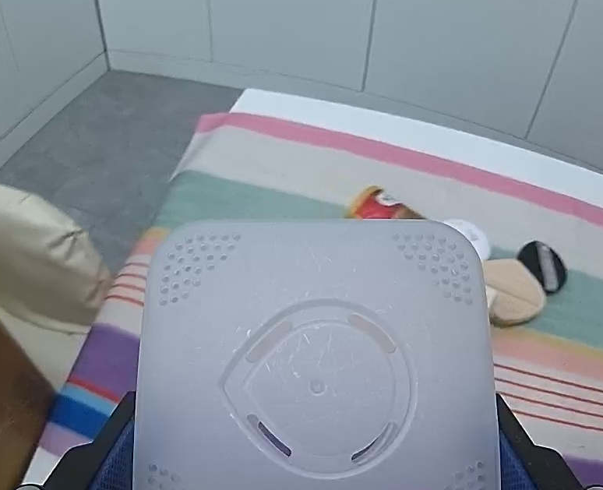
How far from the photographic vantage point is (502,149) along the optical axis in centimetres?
54.0

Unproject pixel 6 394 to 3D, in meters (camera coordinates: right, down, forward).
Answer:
(-0.191, 0.093, 0.255)

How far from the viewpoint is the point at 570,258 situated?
17.07 inches

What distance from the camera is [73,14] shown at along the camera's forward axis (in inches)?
49.14

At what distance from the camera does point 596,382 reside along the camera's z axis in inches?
13.54

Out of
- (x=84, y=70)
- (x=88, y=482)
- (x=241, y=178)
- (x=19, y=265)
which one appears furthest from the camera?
(x=84, y=70)

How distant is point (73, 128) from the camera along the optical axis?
4.250 ft

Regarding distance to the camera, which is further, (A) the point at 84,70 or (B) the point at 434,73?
(A) the point at 84,70

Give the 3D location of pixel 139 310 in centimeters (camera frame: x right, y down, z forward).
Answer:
(-13.1, 5.2, 37.0)

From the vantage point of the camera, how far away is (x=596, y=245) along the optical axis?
0.447 m

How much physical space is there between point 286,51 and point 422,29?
391 millimetres

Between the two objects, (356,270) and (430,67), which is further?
(430,67)

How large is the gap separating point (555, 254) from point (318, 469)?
1.350 feet

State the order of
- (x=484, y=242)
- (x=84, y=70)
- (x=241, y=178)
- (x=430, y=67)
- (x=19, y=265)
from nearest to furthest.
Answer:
(x=19, y=265), (x=484, y=242), (x=241, y=178), (x=430, y=67), (x=84, y=70)

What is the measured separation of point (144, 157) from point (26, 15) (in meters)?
0.567

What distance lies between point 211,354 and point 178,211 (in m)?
0.365

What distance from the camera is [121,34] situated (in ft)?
4.588

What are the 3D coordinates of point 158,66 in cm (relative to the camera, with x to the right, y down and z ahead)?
(-47.1, -59.3, 145.6)

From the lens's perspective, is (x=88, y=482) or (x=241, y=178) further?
(x=241, y=178)

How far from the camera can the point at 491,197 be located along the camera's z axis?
0.483m

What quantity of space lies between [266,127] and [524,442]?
49.5 centimetres

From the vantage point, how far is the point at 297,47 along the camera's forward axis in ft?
4.115

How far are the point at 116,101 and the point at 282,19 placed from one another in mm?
580
